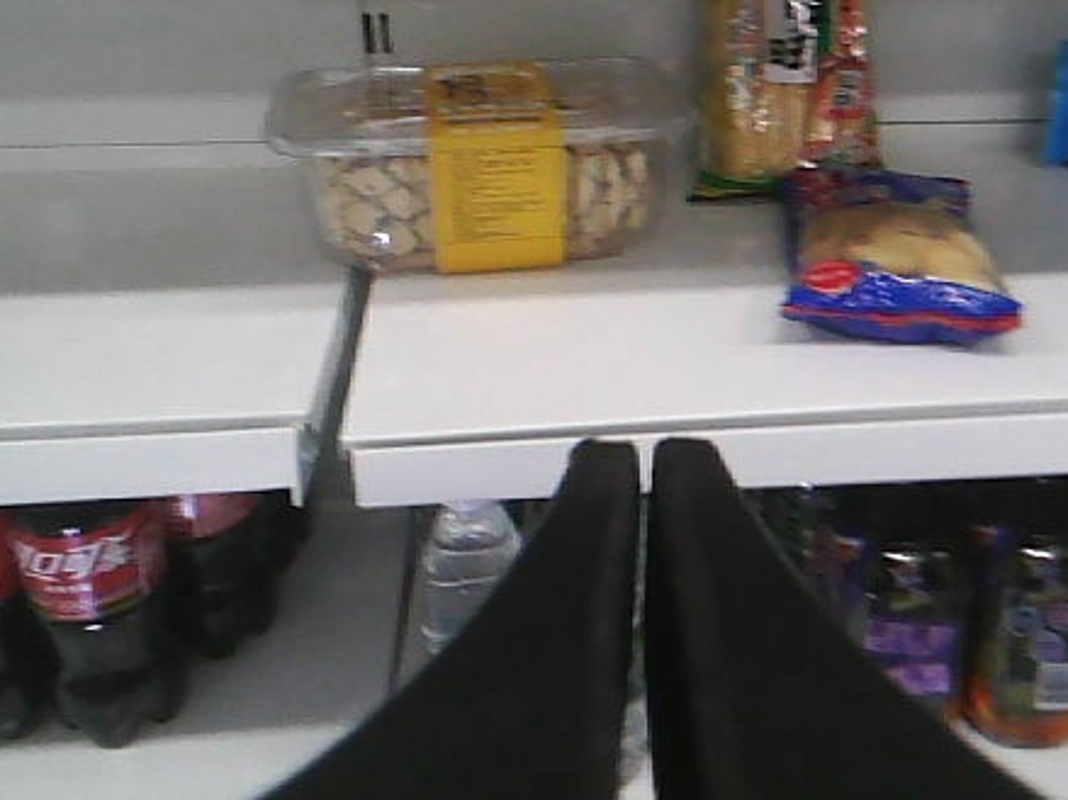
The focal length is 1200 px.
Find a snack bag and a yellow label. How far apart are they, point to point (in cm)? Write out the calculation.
Snack bag: pixel (886, 263), depth ~ 61.0 cm
Yellow label: pixel (497, 142), depth ~ 64.1 cm
Difference in the image plane ~ 21.1 cm
Depth difference = 64.1 - 61.0 = 3.1 cm
Total distance = sqrt(difference in the image plane**2 + depth difference**2) = sqrt(21.1**2 + 3.1**2) = 21.3 cm
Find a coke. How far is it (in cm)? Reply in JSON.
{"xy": [93, 558], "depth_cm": 67.8}
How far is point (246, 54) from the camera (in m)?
0.825
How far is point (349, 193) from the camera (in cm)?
65.8
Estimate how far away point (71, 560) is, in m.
0.675
